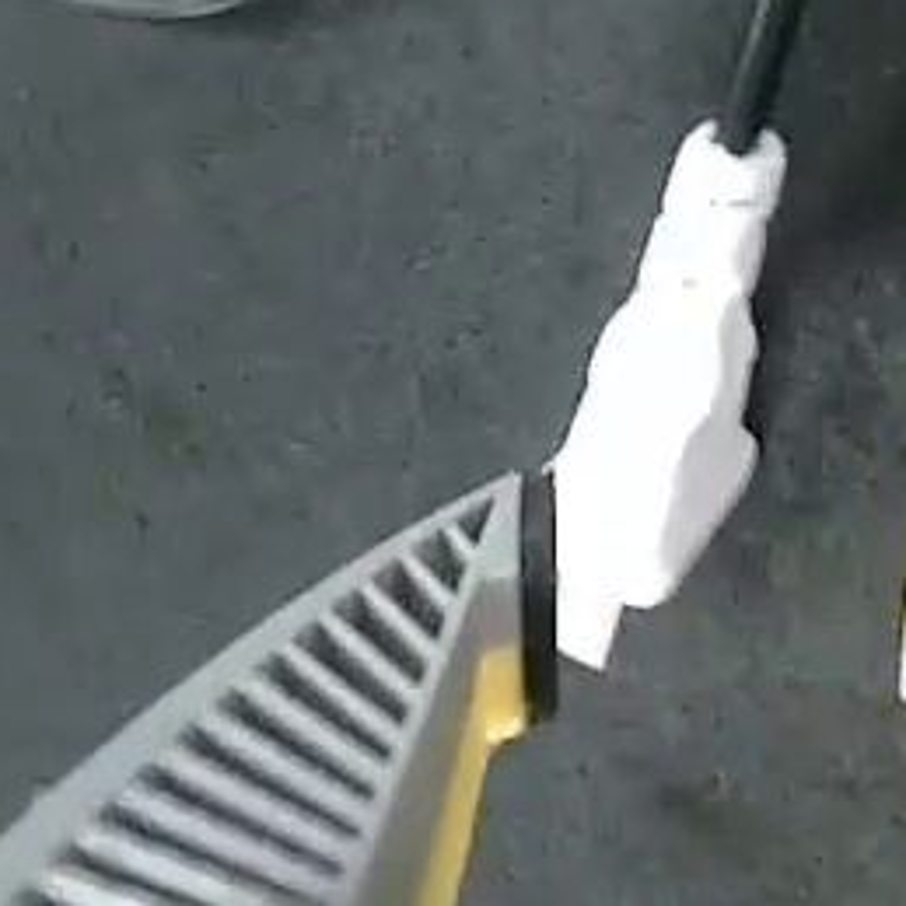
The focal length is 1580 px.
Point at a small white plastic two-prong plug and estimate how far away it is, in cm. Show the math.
Location: (659, 453)
Endpoints: (588, 366), (743, 422)
Size in pixels = √((743 - 588)² + (422 - 366)²) = 165 px
Real size ≈ 1.5 cm
Distance = focal length · real size / size in pixels = 1580 · 1.5 / 165 = 14.4 cm
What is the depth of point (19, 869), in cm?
8.8
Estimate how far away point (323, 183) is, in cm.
16.4
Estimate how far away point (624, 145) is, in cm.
15.1
